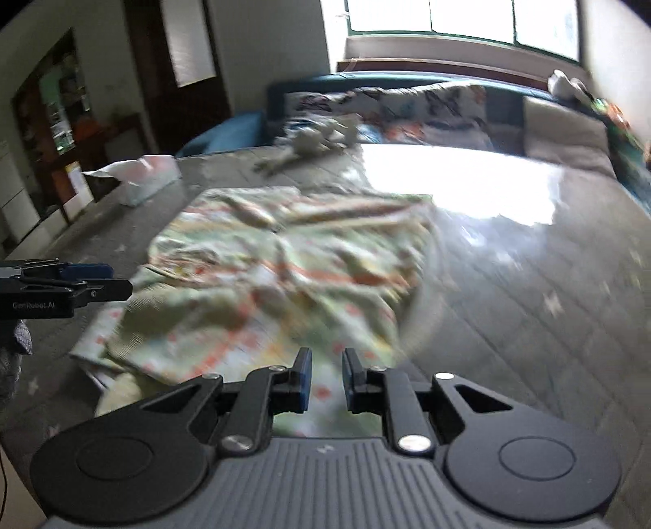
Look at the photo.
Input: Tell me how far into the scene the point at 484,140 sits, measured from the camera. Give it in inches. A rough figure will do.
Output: 52 inches
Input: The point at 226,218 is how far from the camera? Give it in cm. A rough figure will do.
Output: 38 centimetres
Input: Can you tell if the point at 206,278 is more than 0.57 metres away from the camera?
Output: No
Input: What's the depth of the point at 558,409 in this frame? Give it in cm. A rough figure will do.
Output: 15 centimetres
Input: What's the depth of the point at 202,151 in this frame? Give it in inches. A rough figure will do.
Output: 49 inches
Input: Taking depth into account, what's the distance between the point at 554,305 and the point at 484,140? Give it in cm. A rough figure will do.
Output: 149 centimetres
